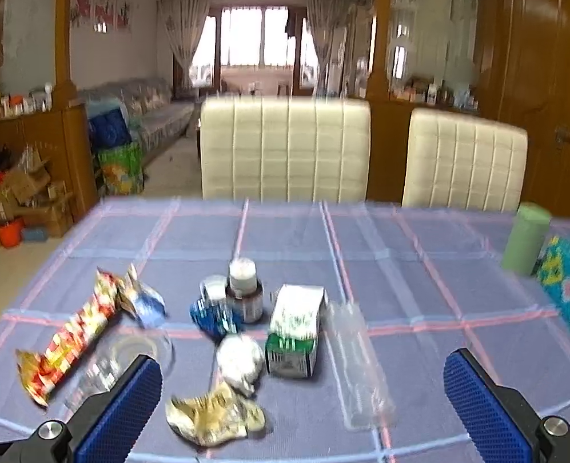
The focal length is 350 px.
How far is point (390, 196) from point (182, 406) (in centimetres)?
203.5

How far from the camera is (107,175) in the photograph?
2.568 meters

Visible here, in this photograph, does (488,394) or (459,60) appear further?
(459,60)

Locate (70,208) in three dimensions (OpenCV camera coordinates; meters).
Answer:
(-1.568, -0.193, 2.228)

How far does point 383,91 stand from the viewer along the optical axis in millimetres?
1990

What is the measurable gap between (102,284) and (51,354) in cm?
12.1

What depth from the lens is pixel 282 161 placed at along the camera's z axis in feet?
2.662

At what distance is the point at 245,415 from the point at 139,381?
22.3cm

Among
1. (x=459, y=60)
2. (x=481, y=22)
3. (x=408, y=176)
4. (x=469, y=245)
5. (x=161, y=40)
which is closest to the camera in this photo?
(x=469, y=245)

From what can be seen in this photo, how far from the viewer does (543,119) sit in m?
1.425

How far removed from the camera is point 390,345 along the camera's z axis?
0.384 metres

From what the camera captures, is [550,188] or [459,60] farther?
[459,60]

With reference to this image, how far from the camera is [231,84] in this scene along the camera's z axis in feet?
18.036

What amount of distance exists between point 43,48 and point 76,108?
2.184ft

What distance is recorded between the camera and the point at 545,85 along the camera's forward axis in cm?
137.3

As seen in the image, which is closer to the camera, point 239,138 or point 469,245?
point 469,245

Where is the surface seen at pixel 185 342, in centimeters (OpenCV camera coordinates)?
(-11.5, 12.6, 37.8)

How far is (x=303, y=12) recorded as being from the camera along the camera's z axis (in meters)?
4.969

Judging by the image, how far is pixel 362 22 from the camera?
4386 mm

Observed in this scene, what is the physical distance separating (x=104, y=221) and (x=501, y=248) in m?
0.792

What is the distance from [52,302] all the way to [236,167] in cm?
50.5

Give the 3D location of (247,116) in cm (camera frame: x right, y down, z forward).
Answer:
(-8.7, -26.1, 76.8)

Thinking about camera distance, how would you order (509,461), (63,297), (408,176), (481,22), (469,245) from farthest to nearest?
(481,22) → (408,176) → (469,245) → (63,297) → (509,461)
